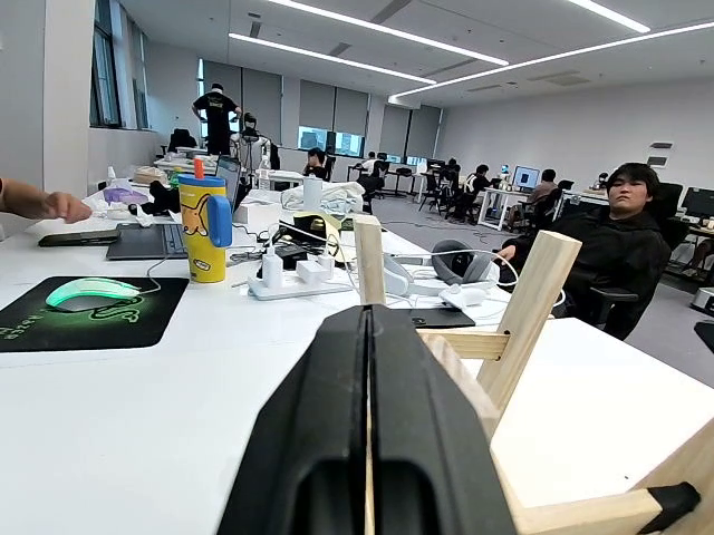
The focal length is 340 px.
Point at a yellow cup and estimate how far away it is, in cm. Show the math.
Location: (206, 216)
Endpoints: (202, 180), (215, 281)
Size in pixels = √((215 - 202)² + (281 - 180)²) = 102 px
Physical size ≈ 20.4 cm
Depth = focal length × physical size / size in pixels = 340 × 20.4 / 102 = 68.0 cm
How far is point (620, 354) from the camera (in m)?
0.60
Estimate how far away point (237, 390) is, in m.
0.41
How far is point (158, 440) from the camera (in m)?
0.33
